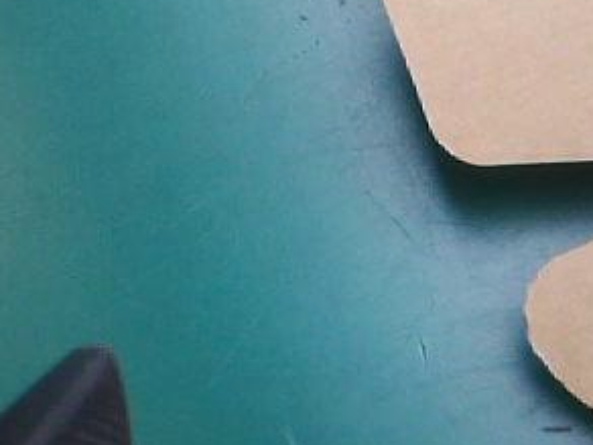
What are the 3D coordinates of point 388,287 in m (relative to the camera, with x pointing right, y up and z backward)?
(0.033, -0.023, -0.359)

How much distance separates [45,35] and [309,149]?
123 mm

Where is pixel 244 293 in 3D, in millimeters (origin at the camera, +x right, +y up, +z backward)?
(-19, -26, -369)

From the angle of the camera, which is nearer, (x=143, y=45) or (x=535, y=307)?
(x=535, y=307)

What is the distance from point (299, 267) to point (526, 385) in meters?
0.090

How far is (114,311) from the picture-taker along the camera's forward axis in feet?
1.235

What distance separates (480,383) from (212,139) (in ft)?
0.447

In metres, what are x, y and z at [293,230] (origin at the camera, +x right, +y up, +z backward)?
(-0.001, -0.003, -0.372)

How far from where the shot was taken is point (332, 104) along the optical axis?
38.3 cm

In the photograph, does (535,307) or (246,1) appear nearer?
(535,307)

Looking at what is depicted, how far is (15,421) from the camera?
102mm

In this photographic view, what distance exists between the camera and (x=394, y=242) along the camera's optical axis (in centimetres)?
36.3

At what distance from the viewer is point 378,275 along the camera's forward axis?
1.186ft

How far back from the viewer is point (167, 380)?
0.366 m

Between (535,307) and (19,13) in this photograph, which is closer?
(535,307)

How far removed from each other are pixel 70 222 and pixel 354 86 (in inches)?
4.72

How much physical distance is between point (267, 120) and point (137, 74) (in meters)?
0.058

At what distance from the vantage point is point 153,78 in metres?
0.400

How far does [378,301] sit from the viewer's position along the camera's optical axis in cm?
35.9

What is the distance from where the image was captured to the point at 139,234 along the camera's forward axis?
0.383 m
